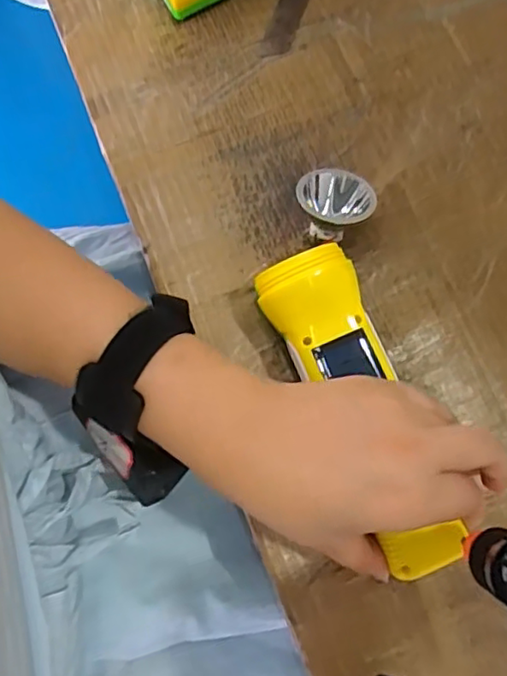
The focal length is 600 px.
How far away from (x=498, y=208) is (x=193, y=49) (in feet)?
0.703

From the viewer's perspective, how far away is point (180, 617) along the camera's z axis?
0.358 m

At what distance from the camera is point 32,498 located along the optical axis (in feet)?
0.899

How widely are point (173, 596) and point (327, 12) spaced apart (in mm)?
373

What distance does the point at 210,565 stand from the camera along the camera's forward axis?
0.382 metres

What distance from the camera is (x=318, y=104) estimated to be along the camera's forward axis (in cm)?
36.6

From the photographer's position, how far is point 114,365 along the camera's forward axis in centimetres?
27.4

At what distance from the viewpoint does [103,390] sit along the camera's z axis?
0.279 metres

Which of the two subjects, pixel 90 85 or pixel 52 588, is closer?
pixel 52 588

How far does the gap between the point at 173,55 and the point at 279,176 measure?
0.349 feet

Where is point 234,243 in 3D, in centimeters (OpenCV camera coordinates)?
(-1.2, -5.8, 35.0)

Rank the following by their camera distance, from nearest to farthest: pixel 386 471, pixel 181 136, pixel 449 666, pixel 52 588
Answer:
pixel 386 471 → pixel 52 588 → pixel 449 666 → pixel 181 136

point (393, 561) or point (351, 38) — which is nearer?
point (393, 561)

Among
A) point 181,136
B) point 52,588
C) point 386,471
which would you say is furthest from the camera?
point 181,136

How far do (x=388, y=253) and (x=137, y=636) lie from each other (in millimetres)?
259

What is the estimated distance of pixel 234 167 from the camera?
1.174 feet

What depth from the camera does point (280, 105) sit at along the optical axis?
1.197 feet

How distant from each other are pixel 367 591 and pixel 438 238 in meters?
0.198

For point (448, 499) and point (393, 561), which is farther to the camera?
point (393, 561)

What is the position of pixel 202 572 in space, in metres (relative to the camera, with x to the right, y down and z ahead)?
(-0.032, 0.138, 0.376)

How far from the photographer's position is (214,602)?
0.363 meters

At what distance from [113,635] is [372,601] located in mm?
143

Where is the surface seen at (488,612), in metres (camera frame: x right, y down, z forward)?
(0.119, 0.137, 0.328)
